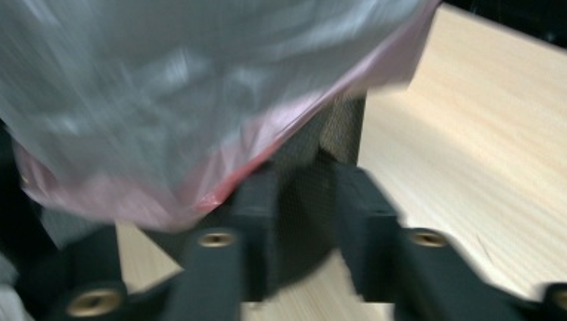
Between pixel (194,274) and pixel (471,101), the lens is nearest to pixel (194,274).
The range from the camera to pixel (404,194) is 31.7 cm.
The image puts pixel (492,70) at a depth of 43.2 cm.
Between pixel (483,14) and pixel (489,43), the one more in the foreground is pixel (489,43).
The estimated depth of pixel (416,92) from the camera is 42.1 cm.
